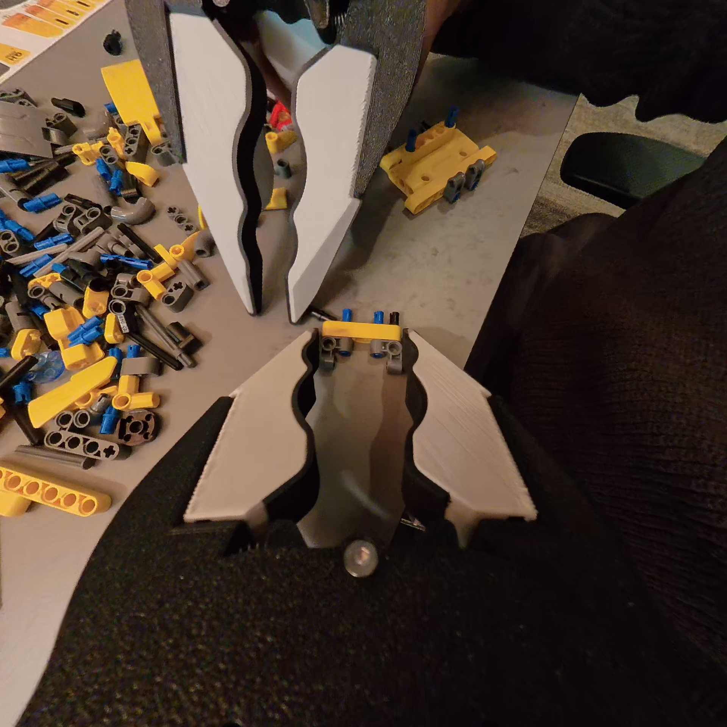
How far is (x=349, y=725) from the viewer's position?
0.120 ft

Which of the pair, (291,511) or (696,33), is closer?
(291,511)

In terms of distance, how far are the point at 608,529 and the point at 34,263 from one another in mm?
317

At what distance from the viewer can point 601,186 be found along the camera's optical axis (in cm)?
31.3

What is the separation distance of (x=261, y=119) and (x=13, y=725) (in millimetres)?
236

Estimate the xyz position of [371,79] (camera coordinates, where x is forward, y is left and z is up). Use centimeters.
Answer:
(10.0, -0.3, 9.3)

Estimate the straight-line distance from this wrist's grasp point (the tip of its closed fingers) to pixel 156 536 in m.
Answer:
0.113

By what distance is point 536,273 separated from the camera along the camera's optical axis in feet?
0.974

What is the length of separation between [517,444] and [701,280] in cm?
16.6

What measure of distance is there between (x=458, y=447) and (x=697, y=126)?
2157 mm

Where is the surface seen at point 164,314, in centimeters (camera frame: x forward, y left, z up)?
(15.5, 10.1, 2.5)

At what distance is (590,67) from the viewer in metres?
0.205

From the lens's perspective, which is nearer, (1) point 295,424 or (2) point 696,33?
(1) point 295,424

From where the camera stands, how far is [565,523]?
61 mm

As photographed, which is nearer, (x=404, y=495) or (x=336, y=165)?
(x=404, y=495)

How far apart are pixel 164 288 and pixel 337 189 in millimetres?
102

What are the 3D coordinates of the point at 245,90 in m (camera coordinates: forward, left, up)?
(0.105, 0.040, 0.094)

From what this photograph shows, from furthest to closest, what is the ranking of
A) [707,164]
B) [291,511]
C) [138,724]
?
[707,164], [291,511], [138,724]

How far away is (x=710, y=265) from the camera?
0.507 feet

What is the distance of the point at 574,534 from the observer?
2.33 inches

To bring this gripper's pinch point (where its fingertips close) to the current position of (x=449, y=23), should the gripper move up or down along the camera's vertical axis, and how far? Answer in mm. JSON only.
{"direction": "up", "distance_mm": 205}

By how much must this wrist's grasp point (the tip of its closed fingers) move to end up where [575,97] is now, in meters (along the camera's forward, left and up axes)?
(0.068, -0.154, 0.178)

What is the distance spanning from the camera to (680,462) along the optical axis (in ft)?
0.430

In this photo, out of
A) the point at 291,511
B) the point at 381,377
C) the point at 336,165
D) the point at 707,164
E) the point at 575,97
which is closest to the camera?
the point at 291,511

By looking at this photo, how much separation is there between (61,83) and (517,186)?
0.303 metres

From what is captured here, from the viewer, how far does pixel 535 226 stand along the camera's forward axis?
43.74 inches

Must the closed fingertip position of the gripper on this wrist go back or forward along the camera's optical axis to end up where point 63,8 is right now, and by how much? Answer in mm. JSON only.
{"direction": "forward", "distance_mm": 69}
